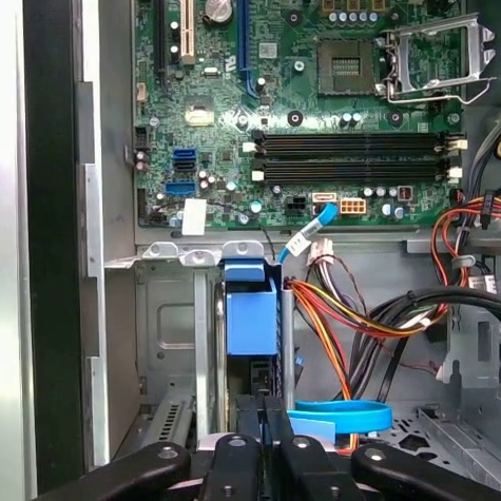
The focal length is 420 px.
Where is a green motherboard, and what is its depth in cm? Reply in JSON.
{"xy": [258, 84], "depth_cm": 30.5}
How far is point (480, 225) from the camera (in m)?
0.298
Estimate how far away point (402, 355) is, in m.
0.334
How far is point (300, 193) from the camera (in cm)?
31.6
